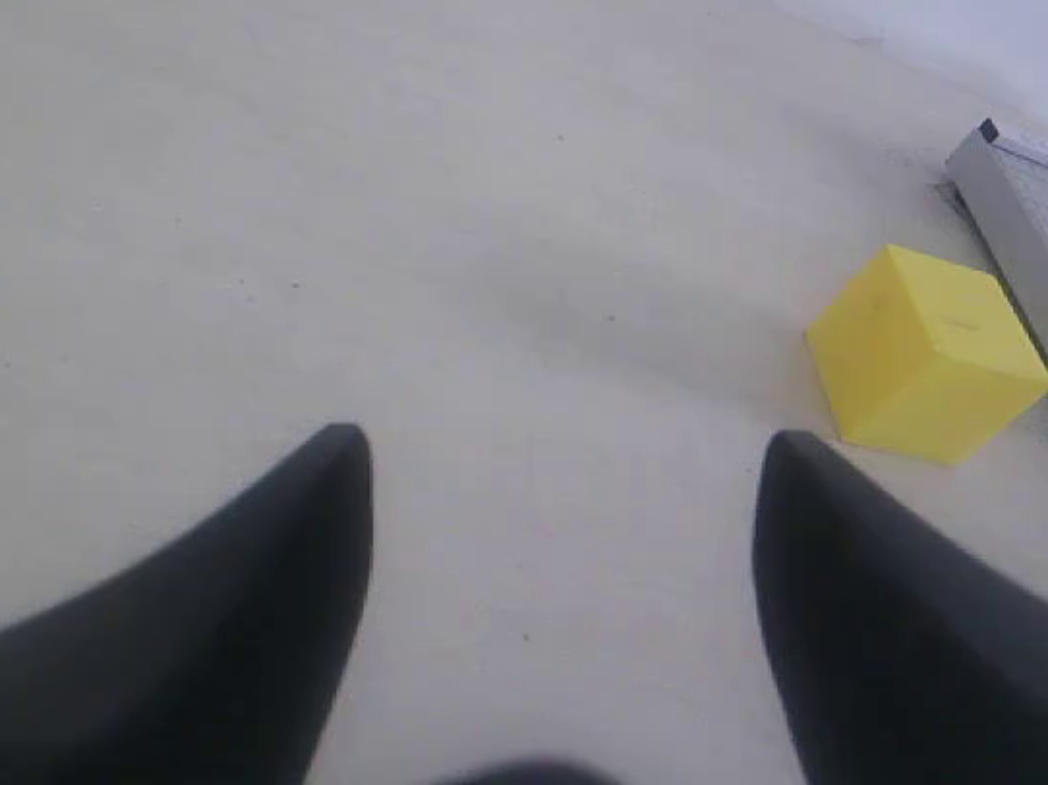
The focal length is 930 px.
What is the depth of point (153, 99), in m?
0.354
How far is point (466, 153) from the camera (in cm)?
41.3
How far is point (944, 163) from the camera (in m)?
0.621
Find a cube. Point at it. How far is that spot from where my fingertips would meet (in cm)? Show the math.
Where the fingertips would meet: at (568, 496), depth ≈ 12.1 cm
Cube: at (927, 352), depth ≈ 35.3 cm
Forward = object depth − fingertip depth = 35.3 − 12.1 = 23.2 cm
Right of the fingertips ≈ 13.5 cm
Down from the fingertips ≈ -0.1 cm
Distance = √(forward² + right² + down²) = √(23.2² + 13.5² + (-0.1)²) = 26.8 cm
